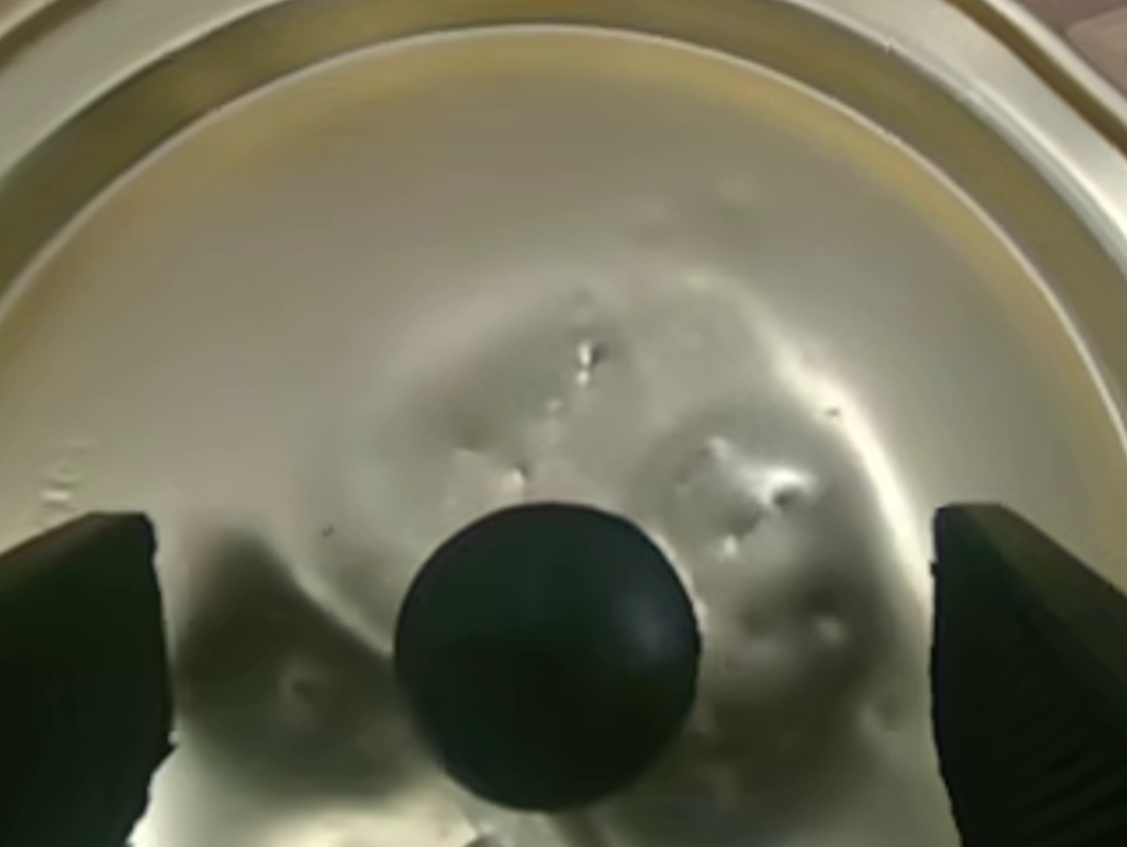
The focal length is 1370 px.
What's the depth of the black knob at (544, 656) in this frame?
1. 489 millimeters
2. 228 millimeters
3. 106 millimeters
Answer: 3
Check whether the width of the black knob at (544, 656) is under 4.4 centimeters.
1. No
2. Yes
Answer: 2
